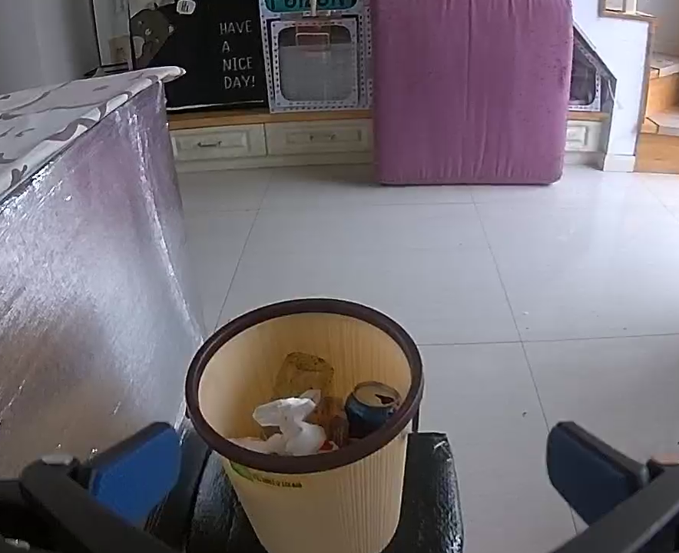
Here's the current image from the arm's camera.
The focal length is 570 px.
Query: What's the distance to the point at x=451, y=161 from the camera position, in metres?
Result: Maybe 2.076 m.
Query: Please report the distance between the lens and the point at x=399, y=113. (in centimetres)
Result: Somewhere near 200.1 cm.
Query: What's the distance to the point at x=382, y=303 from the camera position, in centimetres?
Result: It's 155.0 cm away.
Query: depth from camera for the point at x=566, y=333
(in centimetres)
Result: Roughly 138.7 cm.
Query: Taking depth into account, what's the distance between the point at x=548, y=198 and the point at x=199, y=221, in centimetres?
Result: Roughly 129.8 cm.
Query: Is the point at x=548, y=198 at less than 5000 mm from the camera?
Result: yes
